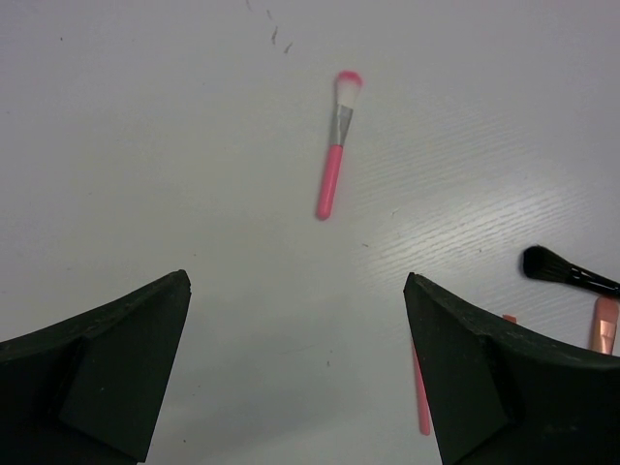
(1) Let me check the distance from the pink-handled brush @ column 334, row 155 to the black brush @ column 557, row 266. In centimetres, please. Round it.
Solution: approx. 19 cm
(2) Quick one: depth of the point at column 166, row 376, in centimetres? Round it.
Solution: approx. 13 cm
(3) Tell me the distance from the camera to the black brush @ column 557, row 266. In centimetres, please. Round it.
Solution: approx. 28 cm
(4) Where along the depth axis is the point at column 405, row 111, counting from the camera, in centimetres? Round it.
Solution: approx. 31 cm
(5) depth from camera for the pink-handled brush @ column 334, row 155
In centimetres, please. Round it.
Solution: approx. 30 cm
